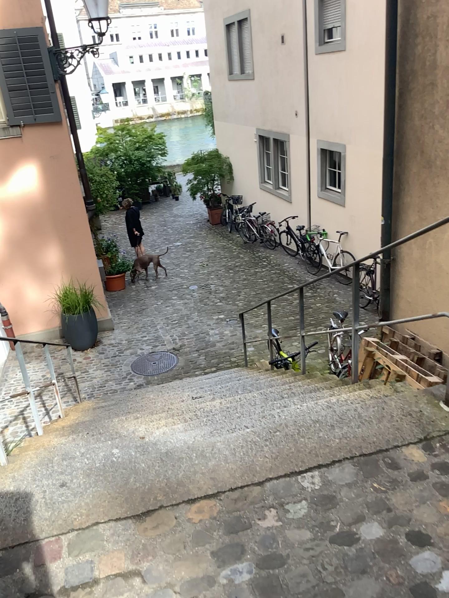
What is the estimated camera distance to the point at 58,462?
89.9 inches

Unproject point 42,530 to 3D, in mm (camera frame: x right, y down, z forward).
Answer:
(-673, 883, 1843)

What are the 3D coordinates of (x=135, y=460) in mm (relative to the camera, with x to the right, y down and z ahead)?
(-379, 725, 2146)

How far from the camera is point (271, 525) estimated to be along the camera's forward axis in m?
1.77

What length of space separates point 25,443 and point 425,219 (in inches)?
142

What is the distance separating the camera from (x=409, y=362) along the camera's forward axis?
4.53m

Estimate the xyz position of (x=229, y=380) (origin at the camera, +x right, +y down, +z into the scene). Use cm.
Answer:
(5, 77, 430)

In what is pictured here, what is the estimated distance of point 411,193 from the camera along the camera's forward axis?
464 centimetres

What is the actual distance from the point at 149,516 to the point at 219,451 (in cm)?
39

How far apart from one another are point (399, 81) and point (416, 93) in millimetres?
264

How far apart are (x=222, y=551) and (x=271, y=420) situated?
77 centimetres

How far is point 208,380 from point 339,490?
8.74 ft

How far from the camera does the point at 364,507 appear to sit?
5.92ft

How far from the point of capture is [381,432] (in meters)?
2.15

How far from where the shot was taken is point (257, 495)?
6.24ft

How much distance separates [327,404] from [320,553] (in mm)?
1015

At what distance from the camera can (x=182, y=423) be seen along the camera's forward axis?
9.77ft

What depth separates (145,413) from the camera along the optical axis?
12.2 feet
